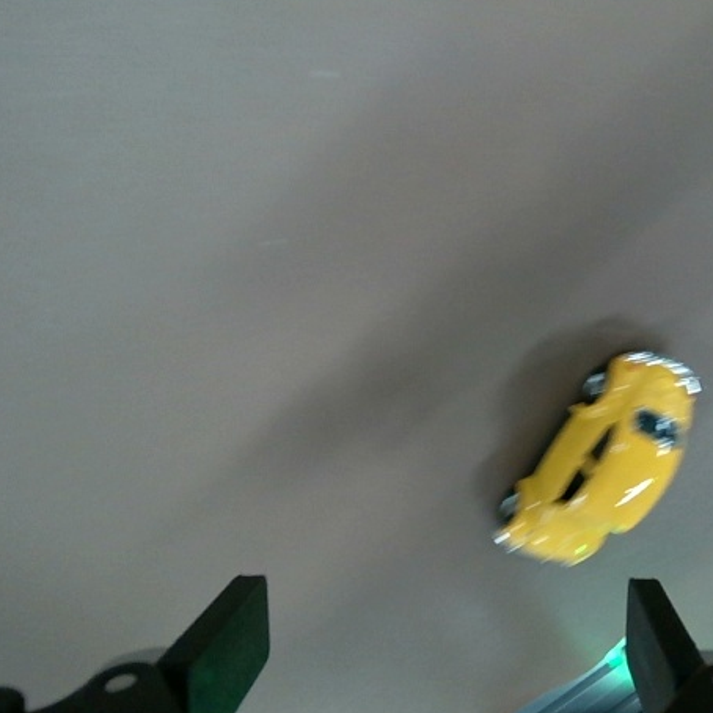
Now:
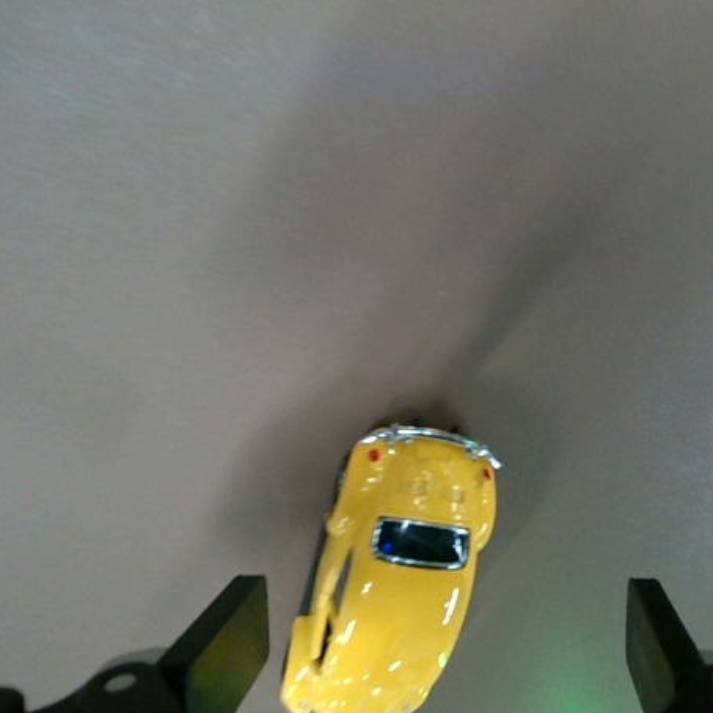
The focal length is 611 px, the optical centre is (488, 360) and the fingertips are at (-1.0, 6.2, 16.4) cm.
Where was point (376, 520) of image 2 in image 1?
[632, 409]
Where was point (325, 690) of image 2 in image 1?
[553, 523]
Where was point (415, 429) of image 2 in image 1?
[651, 358]
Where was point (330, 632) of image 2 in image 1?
[584, 477]
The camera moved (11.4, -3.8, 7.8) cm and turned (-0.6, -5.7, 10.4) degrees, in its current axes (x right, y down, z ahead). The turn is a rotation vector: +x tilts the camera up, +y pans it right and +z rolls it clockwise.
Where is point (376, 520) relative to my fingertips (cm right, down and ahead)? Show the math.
In image 1: (632, 409)
Lens distortion: small
With the camera's turn undone = (632, 409) rotated by (0.6, 5.7, -10.4) degrees = (704, 371)
Shift in x = 704 - 376 = 328 px
Pixels from centre = 704 - 488 = 216 px
Depth = (focal length × move right - pixels from centre × move ahead) / shift = (611 × 11.4 - 216 × 7.8) / 328 = (6965.4 - 1684.8) / 328 = 5280.6 / 328 = 16.1 cm
Right of the camera = (x - centre x) × depth / focal length = (376 - 488) × 16.1 / 611 = -3.0 cm
Down from the camera = (y - centre y) × depth / focal length = (520 - 360) × 16.1 / 611 = 4.2 cm
From the fingertips = (right, down, depth) - fingertips = (-3.0, 4.2, 16.1) - (-1.0, 6.2, 16.4) = (-2.0, -2.0, -0.3) cm
Between the fingers? no
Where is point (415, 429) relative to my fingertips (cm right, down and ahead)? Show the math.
In image 1: (651, 358)
Lens distortion: small
With the camera's turn undone = (651, 358) rotated by (0.6, 5.7, -10.4) degrees = (714, 315)
Shift in x = 714 - 415 = 299 px
Pixels from centre = 714 - 488 = 226 px
Depth = (focal length × move right - pixels from centre × move ahead) / shift = (611 × 11.4 - 226 × 7.8) / 299 = (6965.4 - 1762.8) / 299 = 5202.6 / 299 = 17.4 cm
Right of the camera = (x - centre x) × depth / focal length = (415 - 488) × 17.4 / 611 = -2.1 cm
Down from the camera = (y - centre y) × depth / focal length = (429 - 360) × 17.4 / 611 = 2.0 cm
From the fingertips = (right, down, depth) - fingertips = (-2.1, 2.0, 17.4) - (-1.0, 6.2, 16.4) = (-1.1, -4.2, 1.0) cm
Between the fingers? no
